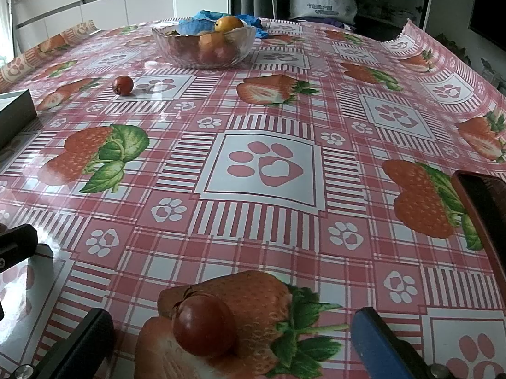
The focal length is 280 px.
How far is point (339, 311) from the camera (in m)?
0.117
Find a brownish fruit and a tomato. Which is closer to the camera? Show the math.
Brownish fruit: at (124, 84), depth ≈ 24.3 cm
Tomato: at (203, 324), depth ≈ 9.5 cm
Depths: 9.5 < 24.3
Answer: tomato
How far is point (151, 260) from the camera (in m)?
0.135
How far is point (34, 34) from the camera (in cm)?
112.4
